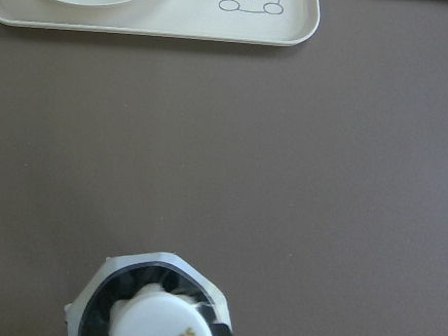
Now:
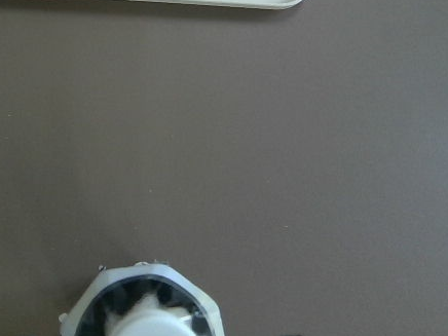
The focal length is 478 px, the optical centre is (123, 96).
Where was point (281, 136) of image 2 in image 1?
[286, 168]
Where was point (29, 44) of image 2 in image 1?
[48, 75]
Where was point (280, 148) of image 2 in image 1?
[285, 180]
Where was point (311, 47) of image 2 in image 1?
[316, 83]
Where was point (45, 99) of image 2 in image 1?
[63, 128]
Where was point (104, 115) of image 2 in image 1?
[119, 145]
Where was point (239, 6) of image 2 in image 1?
[249, 42]
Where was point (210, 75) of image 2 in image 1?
[220, 108]
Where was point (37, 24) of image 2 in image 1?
[56, 56]
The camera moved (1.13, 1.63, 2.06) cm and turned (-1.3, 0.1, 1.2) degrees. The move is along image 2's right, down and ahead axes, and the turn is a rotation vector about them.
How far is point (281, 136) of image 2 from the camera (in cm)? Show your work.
Match in image 1: (286, 168)
Lens distortion: small
Corrected for the turn = (286, 168) rotated by (1.3, -0.1, -1.2) degrees = (286, 154)
Disparity in y = 154 - 136 = 18 px
Pixels from centre = 154 - 96 = 58 px
Depth = (focal length * move down - pixels from centre * move ahead) / disparity = (478 * 1.63 - 58 * 2.06) / 18 = (779.14 - 119.48) / 18 = 659.66 / 18 = 36.6 cm
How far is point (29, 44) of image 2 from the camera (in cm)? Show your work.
Match in image 1: (48, 75)
Lens distortion: small
Corrected for the turn = (48, 75) rotated by (1.3, -0.1, -1.2) degrees = (47, 66)
Disparity in y = 66 - 44 = 22 px
Pixels from centre = 66 - 96 = -30 px
Depth = (focal length * move down - pixels from centre * move ahead) / disparity = (478 * 1.63 - (-30) * 2.06) / 22 = (779.14 - (-61.8)) / 22 = 840.94 / 22 = 38.2 cm
